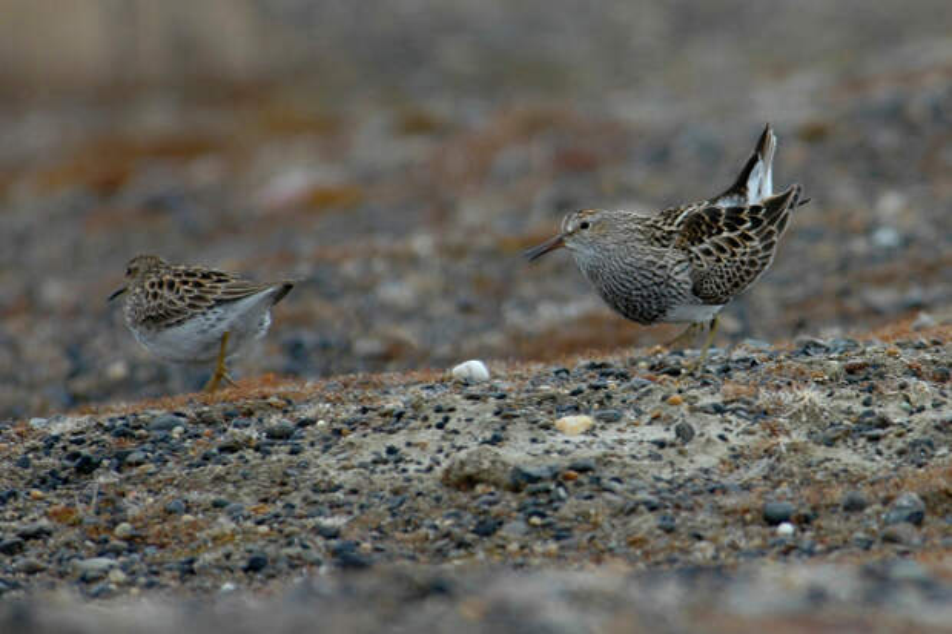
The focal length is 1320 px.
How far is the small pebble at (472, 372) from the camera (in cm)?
1376.6
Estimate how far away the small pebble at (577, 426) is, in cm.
1191.4
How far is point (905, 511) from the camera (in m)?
10.29
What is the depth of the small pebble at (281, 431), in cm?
1255.5
